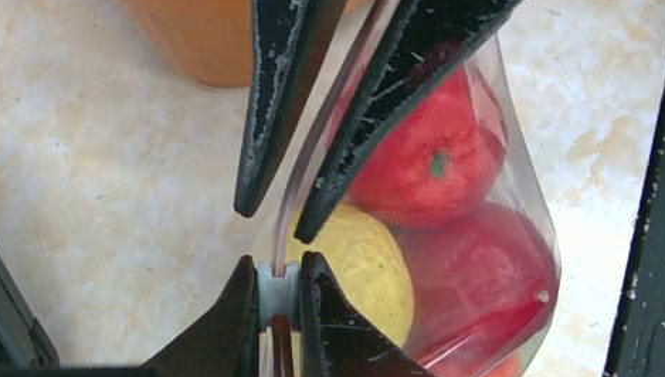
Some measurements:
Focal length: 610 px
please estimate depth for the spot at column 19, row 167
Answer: Roughly 44.7 cm from the viewpoint.
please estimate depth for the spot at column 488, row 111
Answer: Roughly 25.0 cm from the viewpoint.
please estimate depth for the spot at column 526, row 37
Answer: Roughly 46.5 cm from the viewpoint.
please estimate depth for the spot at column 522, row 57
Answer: Roughly 46.0 cm from the viewpoint.
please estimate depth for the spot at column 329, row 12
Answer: Roughly 12.7 cm from the viewpoint.
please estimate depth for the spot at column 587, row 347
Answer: Roughly 40.1 cm from the viewpoint.
